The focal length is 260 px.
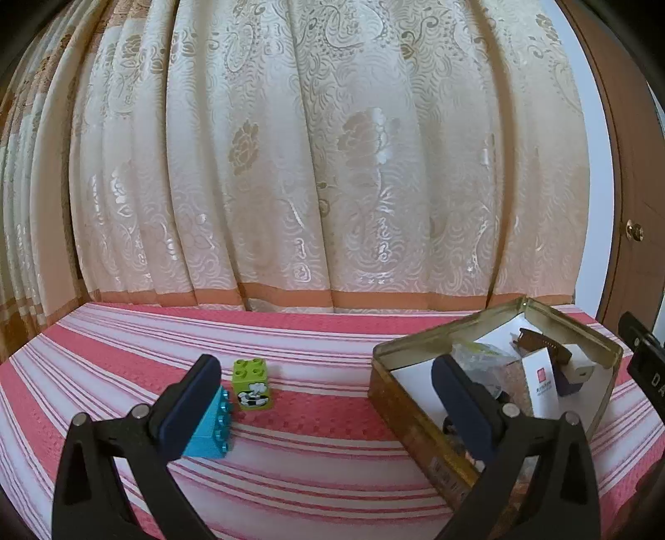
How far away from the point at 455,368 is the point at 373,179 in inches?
11.53

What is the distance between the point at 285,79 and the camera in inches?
10.26

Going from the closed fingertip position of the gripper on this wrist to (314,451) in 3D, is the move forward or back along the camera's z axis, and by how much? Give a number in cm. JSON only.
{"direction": "forward", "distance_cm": 3.9}

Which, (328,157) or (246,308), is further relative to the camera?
(246,308)

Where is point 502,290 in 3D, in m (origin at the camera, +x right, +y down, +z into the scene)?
(0.302, 0.012, 0.357)

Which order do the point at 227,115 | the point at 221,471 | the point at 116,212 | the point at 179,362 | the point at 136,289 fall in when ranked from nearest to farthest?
the point at 221,471, the point at 179,362, the point at 227,115, the point at 116,212, the point at 136,289

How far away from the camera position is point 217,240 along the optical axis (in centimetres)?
36.8

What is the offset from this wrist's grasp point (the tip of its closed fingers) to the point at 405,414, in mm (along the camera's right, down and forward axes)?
(59, 60, 30)

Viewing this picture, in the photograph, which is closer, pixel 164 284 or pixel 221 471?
pixel 221 471

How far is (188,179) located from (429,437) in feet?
1.36

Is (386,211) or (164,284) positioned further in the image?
(164,284)

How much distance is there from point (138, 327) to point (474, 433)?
464mm

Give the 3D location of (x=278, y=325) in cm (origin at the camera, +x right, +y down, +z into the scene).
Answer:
(-6.8, 6.1, 36.5)

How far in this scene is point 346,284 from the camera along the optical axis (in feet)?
1.29

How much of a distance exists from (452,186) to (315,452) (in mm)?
370

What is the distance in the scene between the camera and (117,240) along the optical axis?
38.2cm

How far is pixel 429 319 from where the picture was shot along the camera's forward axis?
0.36 m

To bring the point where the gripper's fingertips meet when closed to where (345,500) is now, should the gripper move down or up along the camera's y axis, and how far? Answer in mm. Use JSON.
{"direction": "down", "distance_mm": 112}

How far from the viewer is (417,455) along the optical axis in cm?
14.7

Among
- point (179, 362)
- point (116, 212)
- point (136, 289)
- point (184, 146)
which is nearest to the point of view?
point (179, 362)

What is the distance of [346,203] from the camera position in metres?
0.35

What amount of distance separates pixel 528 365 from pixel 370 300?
0.27 meters

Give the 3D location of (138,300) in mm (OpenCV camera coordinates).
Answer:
(-394, 35, 432)

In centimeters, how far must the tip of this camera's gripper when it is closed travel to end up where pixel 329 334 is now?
21.2

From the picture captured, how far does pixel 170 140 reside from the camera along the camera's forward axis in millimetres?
293

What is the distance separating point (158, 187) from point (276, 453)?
404 mm

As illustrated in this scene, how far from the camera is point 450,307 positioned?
0.39 meters
